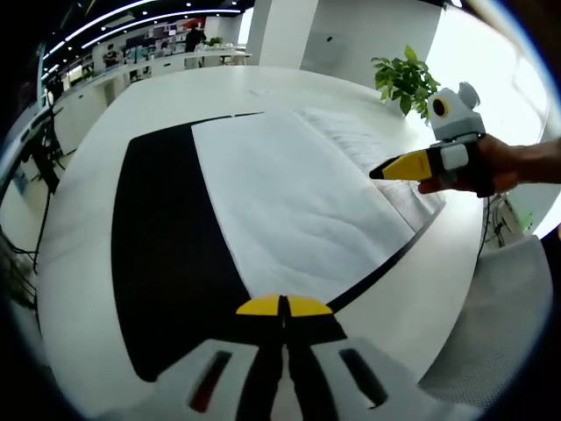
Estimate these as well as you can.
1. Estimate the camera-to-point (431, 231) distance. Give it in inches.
7.9 inches
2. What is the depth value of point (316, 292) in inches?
5.0 inches
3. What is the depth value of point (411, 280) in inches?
5.8 inches
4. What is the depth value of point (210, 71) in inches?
22.6 inches
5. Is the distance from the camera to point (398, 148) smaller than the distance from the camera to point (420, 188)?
No
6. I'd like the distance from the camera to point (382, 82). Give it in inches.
24.9 inches
